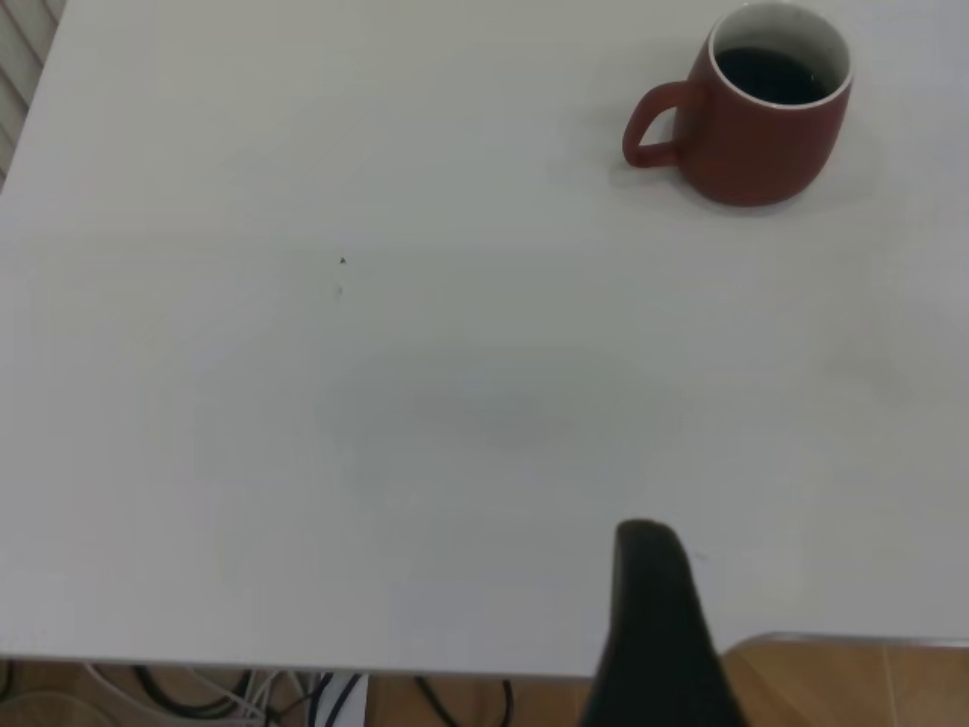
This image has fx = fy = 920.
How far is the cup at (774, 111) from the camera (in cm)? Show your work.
Actual size ≈ 9.0 cm
Endpoints: (689, 73), (836, 139)
Apparent size = sqrt((836 - 689)^2 + (139 - 73)^2) = 161 px
Distance from the camera = focal length * actual size / apparent size = 920 * 9.0 / 161 = 51.4 cm
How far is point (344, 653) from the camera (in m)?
0.458
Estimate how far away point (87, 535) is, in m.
0.486
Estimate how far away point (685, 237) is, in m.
0.556
